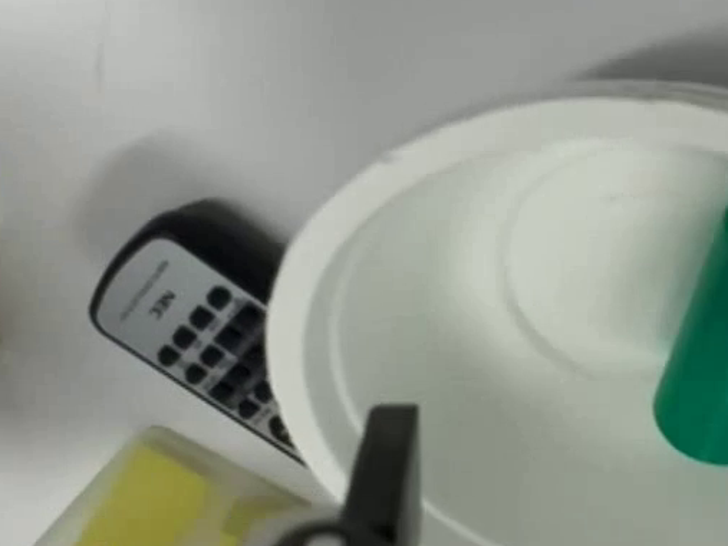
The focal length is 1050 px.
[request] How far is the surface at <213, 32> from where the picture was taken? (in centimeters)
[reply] 25.5 cm
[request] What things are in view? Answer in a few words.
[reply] White bowl, NEC remote control, green object, yellow item, dark gripper part
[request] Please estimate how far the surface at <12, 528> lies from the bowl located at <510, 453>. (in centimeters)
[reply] 23.1 cm
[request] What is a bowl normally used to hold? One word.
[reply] Food
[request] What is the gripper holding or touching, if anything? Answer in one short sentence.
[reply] The gripper doesn't appear to be holding anything.
